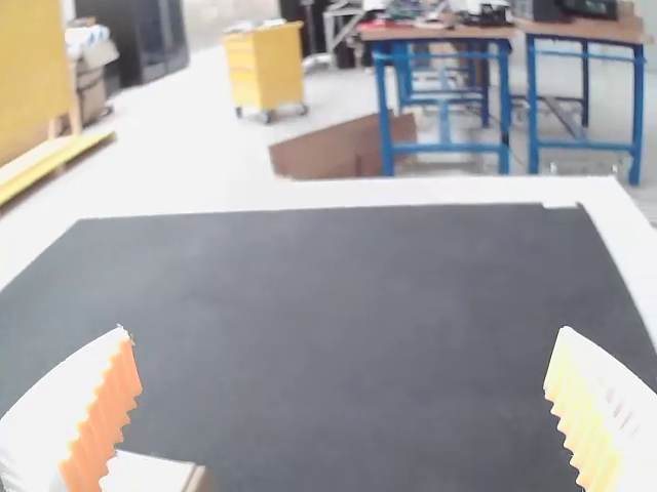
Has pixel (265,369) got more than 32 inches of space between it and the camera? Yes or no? No.
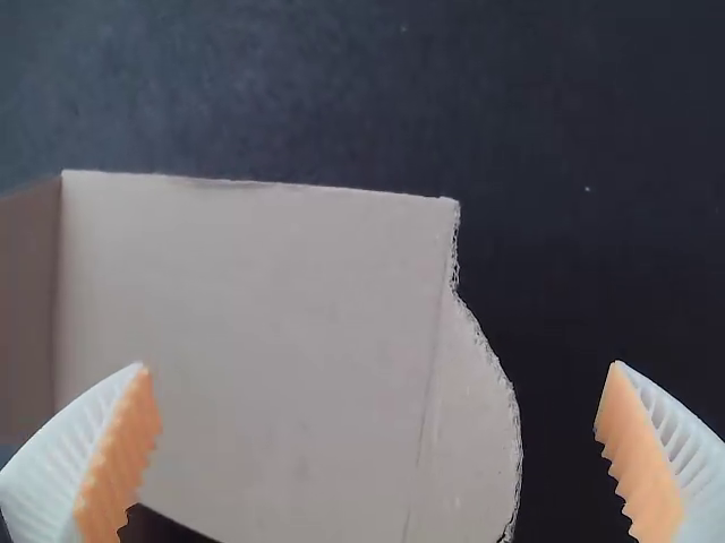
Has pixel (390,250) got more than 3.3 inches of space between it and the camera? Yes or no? Yes.
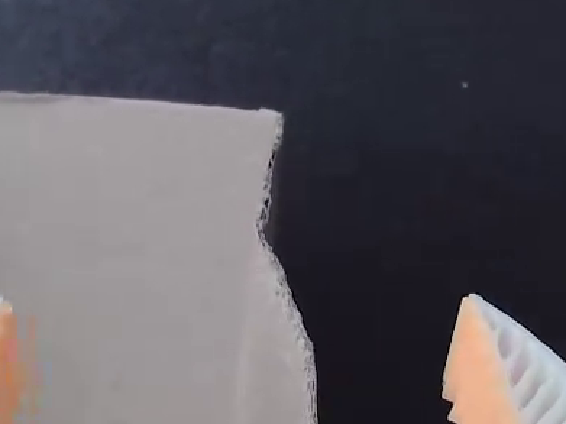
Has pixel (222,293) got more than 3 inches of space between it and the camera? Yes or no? Yes.
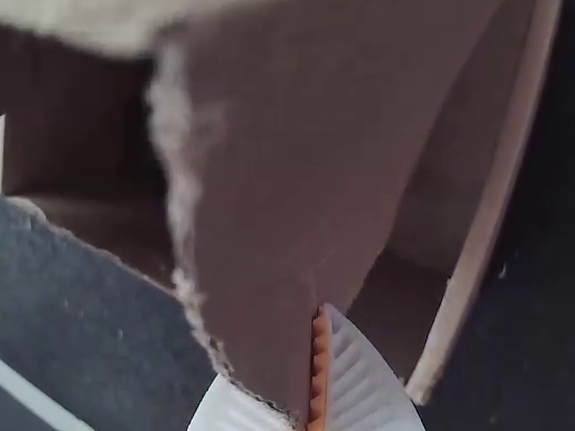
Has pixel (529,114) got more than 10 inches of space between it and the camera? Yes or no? No.
